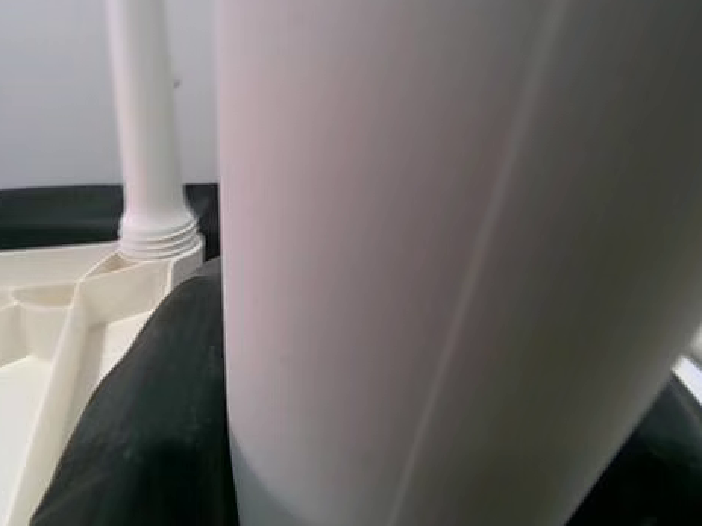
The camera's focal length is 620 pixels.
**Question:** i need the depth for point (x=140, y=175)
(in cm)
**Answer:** 37.7 centimetres

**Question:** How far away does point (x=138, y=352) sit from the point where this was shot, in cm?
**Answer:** 6.5 centimetres

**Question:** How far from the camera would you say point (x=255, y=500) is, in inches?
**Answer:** 2.5 inches

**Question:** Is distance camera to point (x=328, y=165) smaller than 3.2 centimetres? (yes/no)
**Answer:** no

